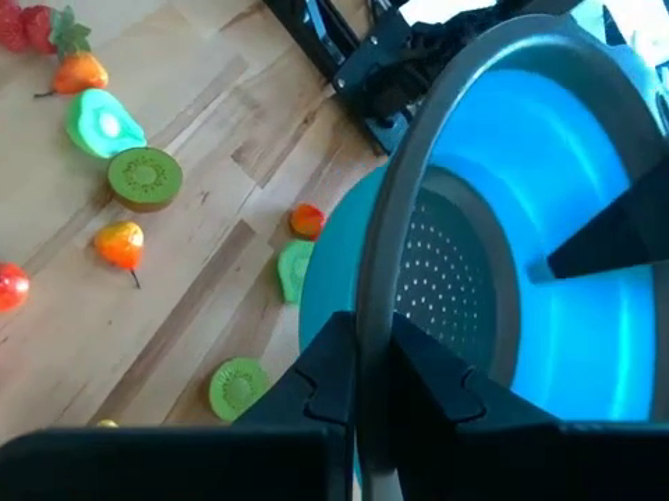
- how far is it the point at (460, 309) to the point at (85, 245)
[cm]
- 26.2 centimetres
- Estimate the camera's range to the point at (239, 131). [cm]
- 43.0 centimetres
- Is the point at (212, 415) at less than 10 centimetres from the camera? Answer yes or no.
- no
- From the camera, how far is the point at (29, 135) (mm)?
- 307 millimetres
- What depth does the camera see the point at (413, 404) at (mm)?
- 74 millimetres
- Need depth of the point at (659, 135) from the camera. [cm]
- 17.5 centimetres
